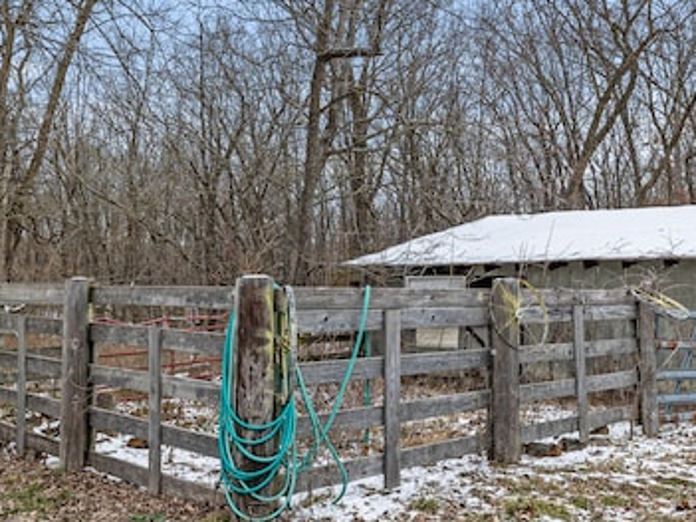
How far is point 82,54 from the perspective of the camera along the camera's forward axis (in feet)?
16.3

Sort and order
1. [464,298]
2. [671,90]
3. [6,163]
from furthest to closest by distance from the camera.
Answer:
[671,90] > [6,163] > [464,298]

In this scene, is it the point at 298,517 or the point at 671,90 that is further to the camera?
the point at 671,90

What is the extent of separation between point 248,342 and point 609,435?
15.0 ft

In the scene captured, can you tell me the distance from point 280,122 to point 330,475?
34.2ft

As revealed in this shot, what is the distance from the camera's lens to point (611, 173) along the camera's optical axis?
2479cm

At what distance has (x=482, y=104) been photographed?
2218cm

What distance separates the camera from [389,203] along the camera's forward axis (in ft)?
63.9

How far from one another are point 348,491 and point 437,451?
0.88 meters

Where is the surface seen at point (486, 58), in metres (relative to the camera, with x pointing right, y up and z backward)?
(3.88, 5.64, -22.68)

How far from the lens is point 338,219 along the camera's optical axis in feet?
60.6

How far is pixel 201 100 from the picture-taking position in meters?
15.2

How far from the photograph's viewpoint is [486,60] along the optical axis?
22.7 meters

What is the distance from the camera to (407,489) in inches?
241

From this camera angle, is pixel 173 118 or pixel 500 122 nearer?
pixel 173 118

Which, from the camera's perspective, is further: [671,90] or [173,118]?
[671,90]

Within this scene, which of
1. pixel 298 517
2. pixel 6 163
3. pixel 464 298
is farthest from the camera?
pixel 6 163

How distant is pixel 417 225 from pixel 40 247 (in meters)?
9.17

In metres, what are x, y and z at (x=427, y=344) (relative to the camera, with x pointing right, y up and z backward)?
(1.32, -1.37, -13.56)

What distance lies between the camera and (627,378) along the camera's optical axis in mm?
8134

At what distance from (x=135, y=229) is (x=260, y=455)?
42.6 ft

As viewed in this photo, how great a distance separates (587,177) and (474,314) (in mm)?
19008

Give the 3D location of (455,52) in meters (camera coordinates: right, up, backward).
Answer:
(2.33, 4.52, -17.70)
